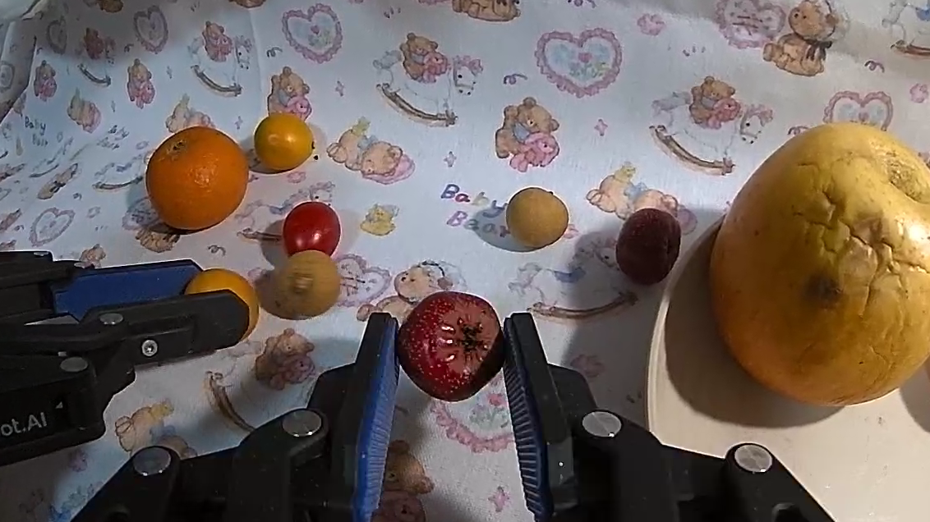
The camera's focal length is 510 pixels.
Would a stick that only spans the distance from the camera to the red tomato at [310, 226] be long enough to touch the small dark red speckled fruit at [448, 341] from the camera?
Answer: Yes
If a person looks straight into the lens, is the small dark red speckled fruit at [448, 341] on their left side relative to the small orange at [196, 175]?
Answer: Yes
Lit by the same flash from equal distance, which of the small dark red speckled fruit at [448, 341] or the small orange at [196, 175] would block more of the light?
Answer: The small orange
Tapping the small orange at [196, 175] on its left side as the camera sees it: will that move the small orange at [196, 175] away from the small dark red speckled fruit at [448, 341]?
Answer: No
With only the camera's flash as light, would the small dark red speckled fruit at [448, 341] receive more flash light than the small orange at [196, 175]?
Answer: Yes
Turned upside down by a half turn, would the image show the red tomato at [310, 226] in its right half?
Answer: Yes
